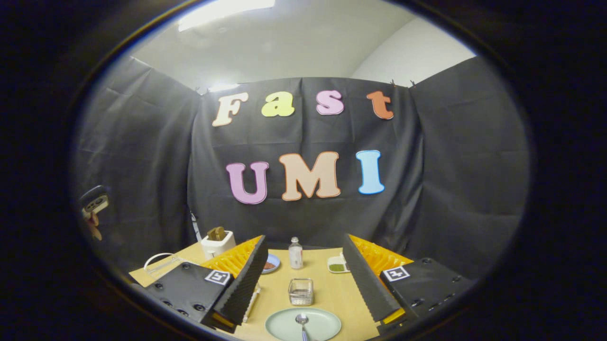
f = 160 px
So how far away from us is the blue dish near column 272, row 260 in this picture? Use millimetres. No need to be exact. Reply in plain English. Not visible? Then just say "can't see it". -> The distance between the lens and the blue dish near column 272, row 260 is 668 millimetres.
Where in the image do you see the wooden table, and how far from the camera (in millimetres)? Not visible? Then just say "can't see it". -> column 332, row 288, 456 millimetres
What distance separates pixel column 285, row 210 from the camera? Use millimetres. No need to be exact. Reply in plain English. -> The depth of pixel column 285, row 210 is 916 millimetres.
